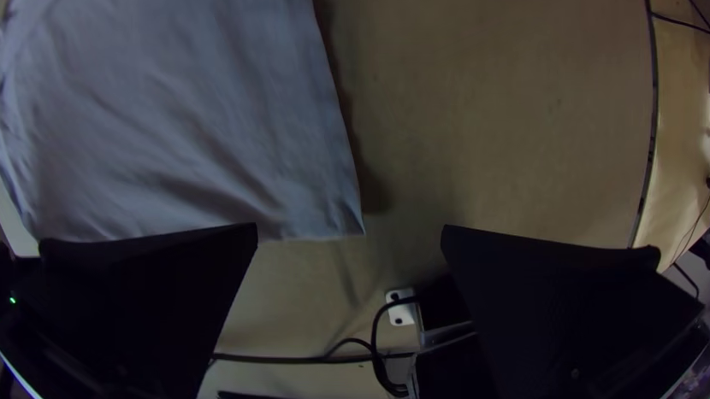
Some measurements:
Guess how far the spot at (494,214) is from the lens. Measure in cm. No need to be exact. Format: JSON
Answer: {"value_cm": 23}
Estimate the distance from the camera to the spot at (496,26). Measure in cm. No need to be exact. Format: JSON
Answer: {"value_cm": 16}
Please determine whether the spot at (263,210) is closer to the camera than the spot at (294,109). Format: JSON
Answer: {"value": false}
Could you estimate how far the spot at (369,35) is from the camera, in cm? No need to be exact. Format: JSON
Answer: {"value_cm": 16}
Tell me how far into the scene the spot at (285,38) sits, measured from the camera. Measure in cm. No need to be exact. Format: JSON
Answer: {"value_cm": 16}
